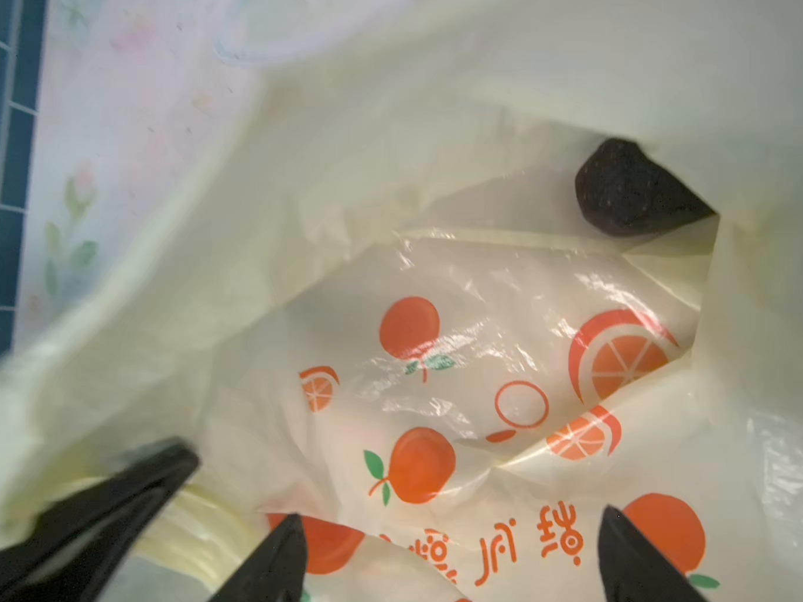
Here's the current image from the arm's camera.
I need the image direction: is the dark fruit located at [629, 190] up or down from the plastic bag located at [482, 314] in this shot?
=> Up
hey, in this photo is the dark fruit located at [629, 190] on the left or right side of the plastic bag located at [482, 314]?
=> Right
